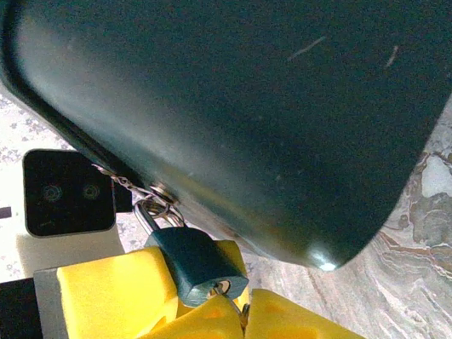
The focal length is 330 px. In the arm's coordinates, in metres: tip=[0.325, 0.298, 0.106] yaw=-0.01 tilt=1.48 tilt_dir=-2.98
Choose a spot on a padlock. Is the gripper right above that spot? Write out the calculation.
Padlock: at (198, 267)
Where the gripper would land: (244, 311)
Error right in the image ≈ -0.008 m
Error up in the image ≈ 0.011 m
Image right, in the arm's axes = (cos(yaw), sin(yaw)) = (cos(-0.01), sin(-0.01)) = (1.000, -0.010)
Image up, in the arm's axes = (-sin(yaw), cos(yaw)) = (0.010, 1.000)
Move = error right × image right + error up × image up = -0.008 × (1.000, -0.010) + 0.011 × (0.010, 1.000) = (-0.008, 0.011) m
Target = tip + move = (0.325, 0.298) + (-0.008, 0.011) = (0.317, 0.309) m
Length of the move = √((-0.008)² + 0.011²) = 0.014 m
Lined up (within 0.02 m)? 0.014 < 0.02, so yes
